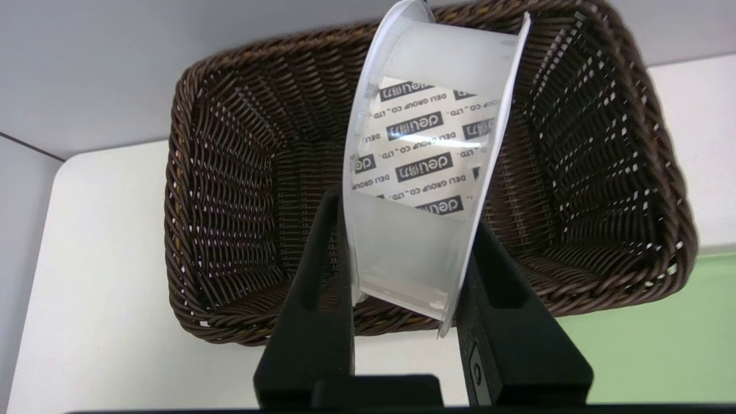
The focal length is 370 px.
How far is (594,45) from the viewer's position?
0.232 m

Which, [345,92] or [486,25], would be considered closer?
[486,25]

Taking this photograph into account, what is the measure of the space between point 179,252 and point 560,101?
28.4cm

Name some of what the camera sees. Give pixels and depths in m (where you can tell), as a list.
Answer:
- brown basket (230,189): 0.282 m
- ring (428,155)

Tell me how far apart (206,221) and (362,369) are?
0.163m

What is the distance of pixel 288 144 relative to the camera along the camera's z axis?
0.344 meters

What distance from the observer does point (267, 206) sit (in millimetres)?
321

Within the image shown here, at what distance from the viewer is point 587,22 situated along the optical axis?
0.234 m

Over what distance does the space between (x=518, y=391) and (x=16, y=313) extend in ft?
1.504

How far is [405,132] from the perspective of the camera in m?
0.131

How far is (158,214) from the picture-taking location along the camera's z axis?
365 millimetres

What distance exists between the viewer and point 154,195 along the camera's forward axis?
372 mm

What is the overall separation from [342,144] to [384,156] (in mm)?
214

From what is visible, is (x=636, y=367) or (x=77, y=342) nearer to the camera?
(x=636, y=367)

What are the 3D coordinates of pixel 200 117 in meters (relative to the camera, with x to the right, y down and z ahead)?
(-0.120, -0.066, 0.266)

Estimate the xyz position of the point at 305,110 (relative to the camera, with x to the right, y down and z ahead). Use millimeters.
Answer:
(-52, -83, 311)

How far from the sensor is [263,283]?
0.281 metres

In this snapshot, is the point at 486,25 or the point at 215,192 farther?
the point at 215,192
